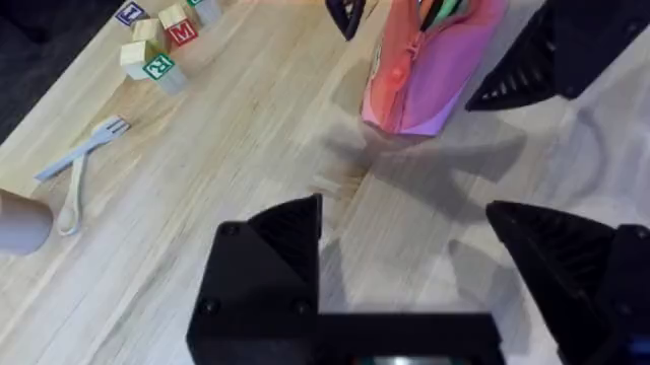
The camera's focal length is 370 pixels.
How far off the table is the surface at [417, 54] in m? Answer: 0.088
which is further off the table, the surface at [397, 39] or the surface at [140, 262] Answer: surface at [397, 39]
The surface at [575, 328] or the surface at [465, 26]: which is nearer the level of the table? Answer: surface at [465, 26]
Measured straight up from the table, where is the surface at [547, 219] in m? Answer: 0.182
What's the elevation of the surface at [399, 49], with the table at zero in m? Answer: 0.088
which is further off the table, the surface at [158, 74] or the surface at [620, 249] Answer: surface at [620, 249]
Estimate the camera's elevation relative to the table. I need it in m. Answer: 0.333
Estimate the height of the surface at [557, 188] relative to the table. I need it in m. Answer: 0.000
